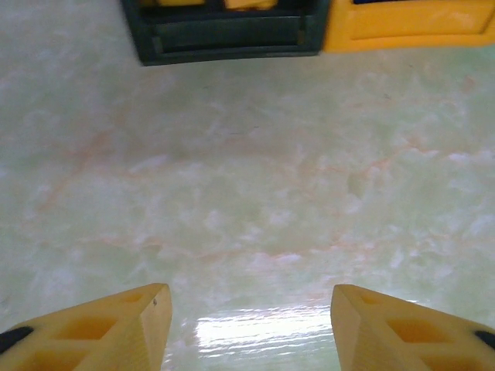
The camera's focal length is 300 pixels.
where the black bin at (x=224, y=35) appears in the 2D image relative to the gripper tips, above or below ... above
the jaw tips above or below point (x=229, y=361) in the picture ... above
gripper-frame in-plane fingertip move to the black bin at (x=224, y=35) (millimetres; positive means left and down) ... +18, -62
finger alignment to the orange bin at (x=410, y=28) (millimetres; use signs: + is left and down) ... -100, -66
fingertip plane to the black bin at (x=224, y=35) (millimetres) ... 140
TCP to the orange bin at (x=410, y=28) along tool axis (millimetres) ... 151
